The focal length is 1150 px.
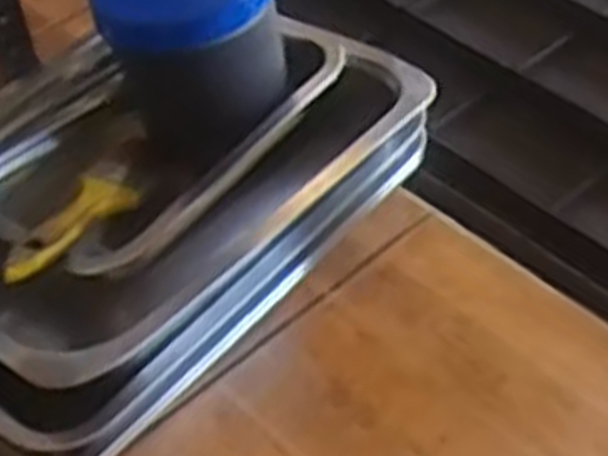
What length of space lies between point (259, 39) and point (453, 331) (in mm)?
222

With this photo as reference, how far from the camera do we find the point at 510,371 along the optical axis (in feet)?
2.305

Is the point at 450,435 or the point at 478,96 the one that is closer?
the point at 450,435

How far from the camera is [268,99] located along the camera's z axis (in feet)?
2.486

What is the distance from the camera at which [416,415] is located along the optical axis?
2.261ft

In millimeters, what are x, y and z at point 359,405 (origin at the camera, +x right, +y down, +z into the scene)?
(34, 106, 698)

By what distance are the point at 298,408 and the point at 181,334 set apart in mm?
93

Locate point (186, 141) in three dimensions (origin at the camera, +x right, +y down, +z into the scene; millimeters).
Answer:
(-75, -55, 725)

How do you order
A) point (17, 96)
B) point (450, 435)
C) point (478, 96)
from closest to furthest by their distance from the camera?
point (450, 435) < point (17, 96) < point (478, 96)

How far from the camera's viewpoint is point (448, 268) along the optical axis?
0.762 metres

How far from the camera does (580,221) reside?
2.922ft

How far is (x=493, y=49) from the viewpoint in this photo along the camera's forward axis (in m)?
1.019

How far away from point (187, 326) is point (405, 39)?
0.456 meters

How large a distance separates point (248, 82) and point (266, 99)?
0.094 ft

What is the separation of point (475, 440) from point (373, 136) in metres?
0.195

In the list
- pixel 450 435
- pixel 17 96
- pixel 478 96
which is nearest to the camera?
pixel 450 435

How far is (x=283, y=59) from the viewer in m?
0.758

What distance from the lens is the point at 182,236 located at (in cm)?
73.8

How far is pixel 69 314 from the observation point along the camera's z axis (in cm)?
77.1

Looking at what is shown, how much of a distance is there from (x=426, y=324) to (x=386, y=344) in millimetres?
30

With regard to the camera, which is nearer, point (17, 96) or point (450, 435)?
point (450, 435)

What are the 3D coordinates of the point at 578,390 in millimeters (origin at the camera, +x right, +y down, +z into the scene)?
(163, 96, 687)
